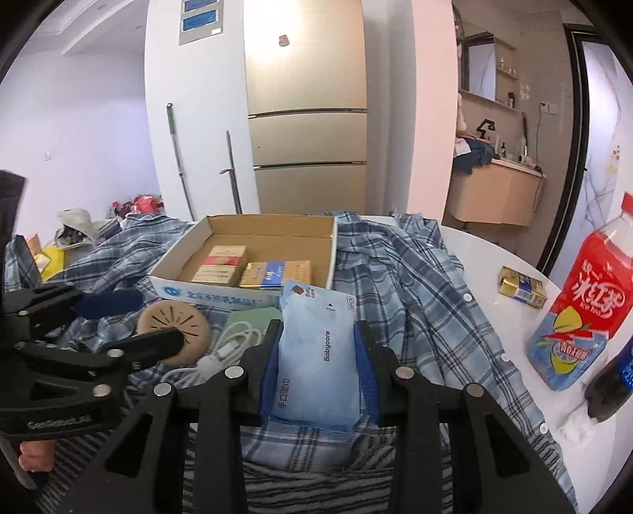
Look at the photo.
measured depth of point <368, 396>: 0.08 m.
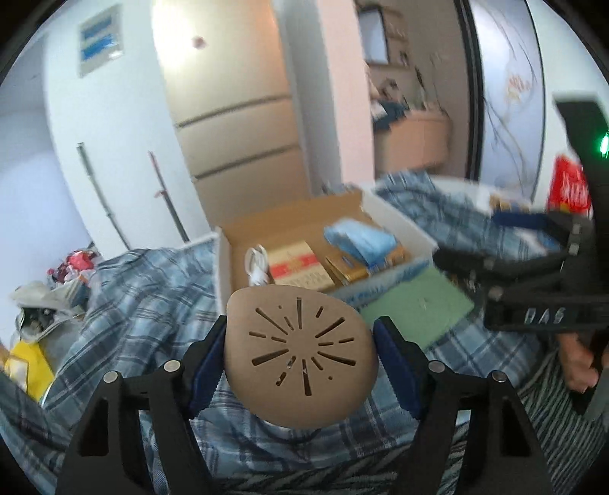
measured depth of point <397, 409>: 0.14 m.
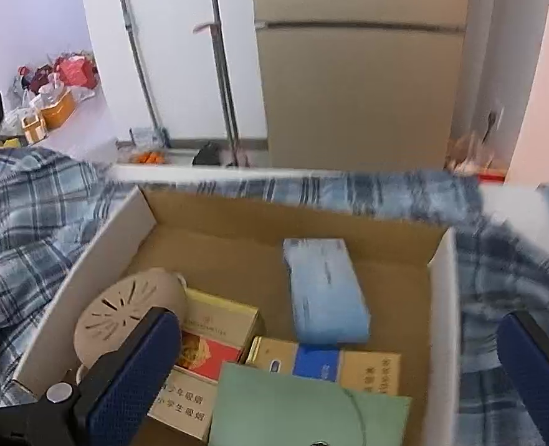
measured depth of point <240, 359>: 0.21 m.
